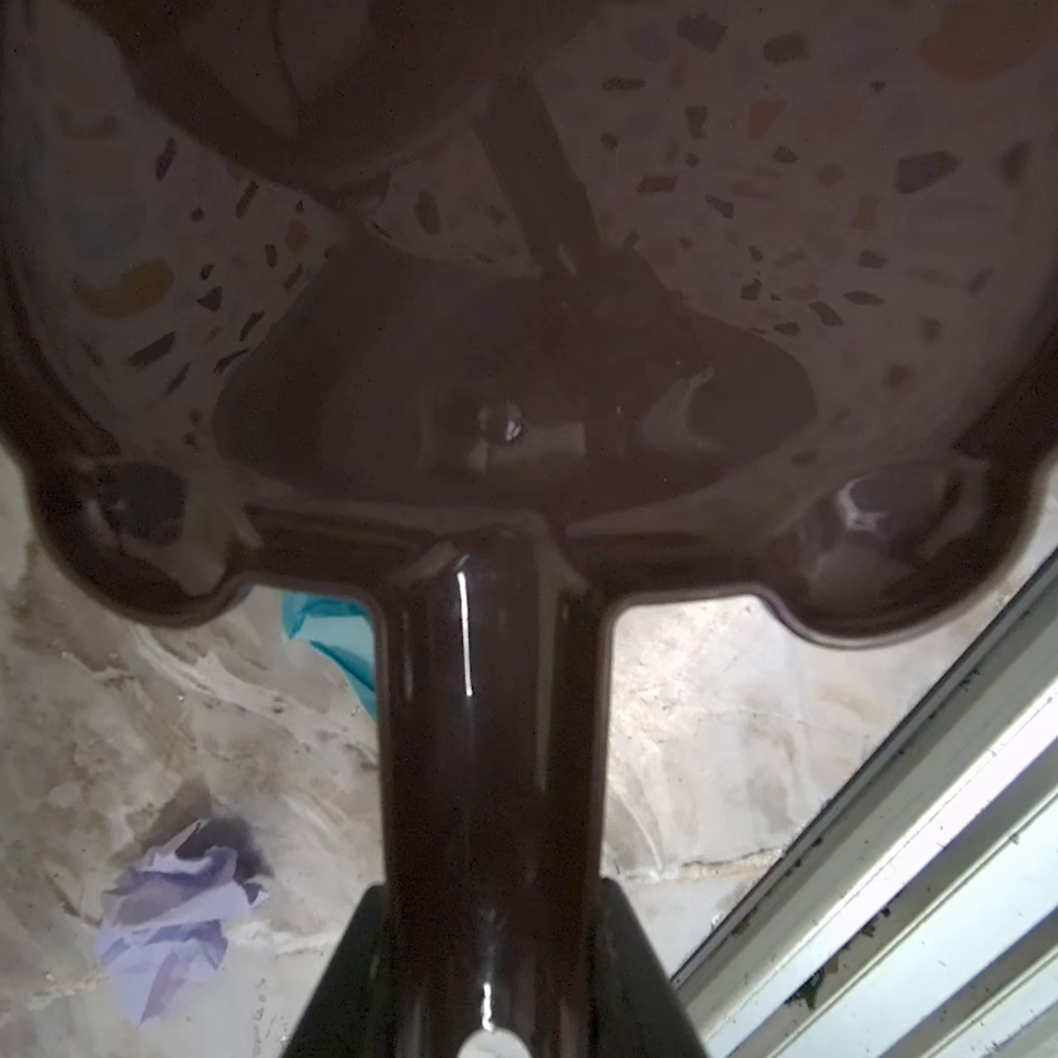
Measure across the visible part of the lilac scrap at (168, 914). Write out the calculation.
Real size ≈ 3.6 cm
Endpoints: (133, 865), (213, 975)
Apparent size = √((213 − 133)² + (975 − 865)²) = 136 px
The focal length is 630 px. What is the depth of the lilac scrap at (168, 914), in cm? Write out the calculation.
Distance from the camera = focal length × real size ÷ apparent size = 630 × 3.6 ÷ 136 = 16.7 cm
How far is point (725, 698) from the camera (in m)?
0.140
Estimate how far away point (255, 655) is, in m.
0.154
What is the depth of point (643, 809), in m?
0.153
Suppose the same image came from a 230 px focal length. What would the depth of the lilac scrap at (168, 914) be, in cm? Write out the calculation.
Distance from the camera = focal length × real size ÷ apparent size = 230 × 3.6 ÷ 136 = 6.1 cm
